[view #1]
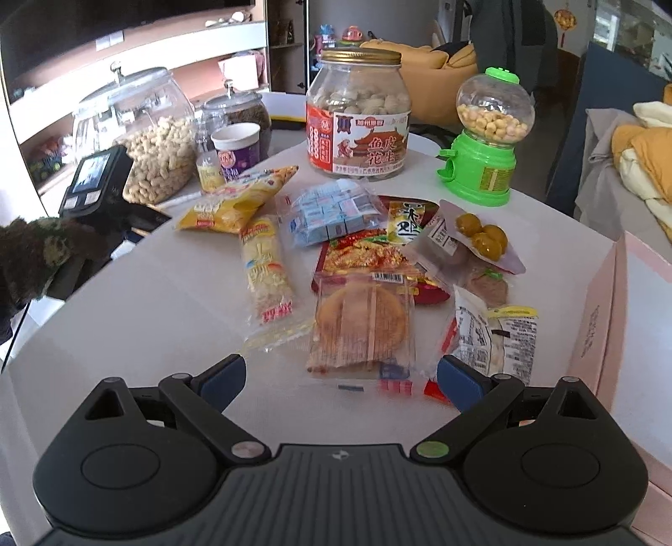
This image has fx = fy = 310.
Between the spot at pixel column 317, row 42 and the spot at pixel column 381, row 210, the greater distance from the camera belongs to the spot at pixel column 317, row 42.
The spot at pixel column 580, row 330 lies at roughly 0.191 m from the camera.
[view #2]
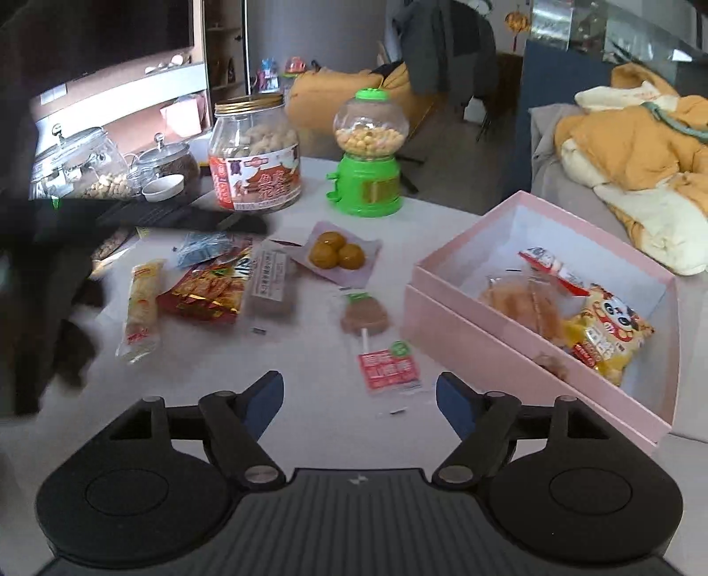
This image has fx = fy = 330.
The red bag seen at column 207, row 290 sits 0.268 m from the camera.
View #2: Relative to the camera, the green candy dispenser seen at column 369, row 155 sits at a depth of 0.347 m.
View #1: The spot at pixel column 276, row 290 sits 0.195 m from the camera.
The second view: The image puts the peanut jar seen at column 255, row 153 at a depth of 0.341 m.
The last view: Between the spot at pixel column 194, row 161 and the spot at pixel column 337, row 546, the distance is 0.771 m.
